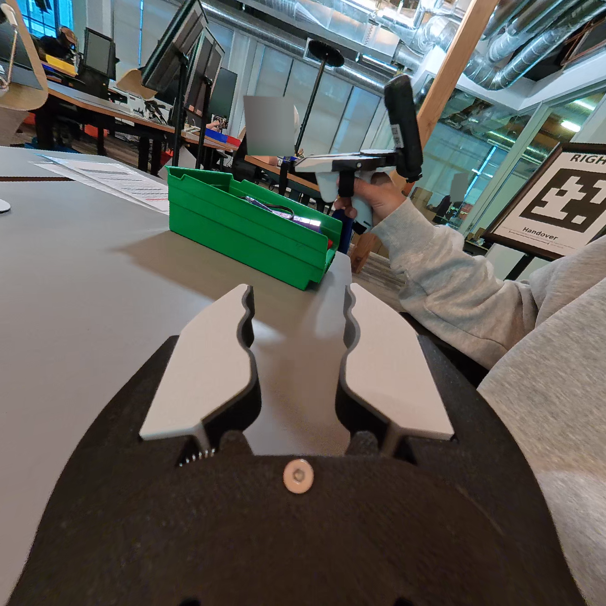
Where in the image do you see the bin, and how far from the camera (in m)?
[229, 226], 0.410 m

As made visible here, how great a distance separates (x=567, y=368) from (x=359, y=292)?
246 mm

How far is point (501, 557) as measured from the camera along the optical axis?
40 mm

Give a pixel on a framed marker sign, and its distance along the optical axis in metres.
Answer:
(564, 203), 0.670 metres

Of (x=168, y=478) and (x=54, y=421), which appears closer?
(x=168, y=478)

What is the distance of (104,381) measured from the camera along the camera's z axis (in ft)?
0.606

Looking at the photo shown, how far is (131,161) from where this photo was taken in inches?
150.90

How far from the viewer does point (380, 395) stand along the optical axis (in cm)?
7.0

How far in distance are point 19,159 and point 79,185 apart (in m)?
0.124

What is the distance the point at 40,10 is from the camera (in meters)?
4.715

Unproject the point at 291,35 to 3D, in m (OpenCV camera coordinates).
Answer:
(-0.224, -5.058, 4.802)

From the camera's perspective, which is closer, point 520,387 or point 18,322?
point 18,322

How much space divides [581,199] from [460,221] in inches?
182.99

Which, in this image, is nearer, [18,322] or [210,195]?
[18,322]

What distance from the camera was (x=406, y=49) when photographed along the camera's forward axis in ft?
12.940

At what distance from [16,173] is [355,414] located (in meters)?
0.651

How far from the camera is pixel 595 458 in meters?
0.198

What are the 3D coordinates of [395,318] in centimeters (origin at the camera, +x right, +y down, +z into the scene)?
(3.6, 0.6, 9.9)

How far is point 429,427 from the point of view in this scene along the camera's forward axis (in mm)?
62
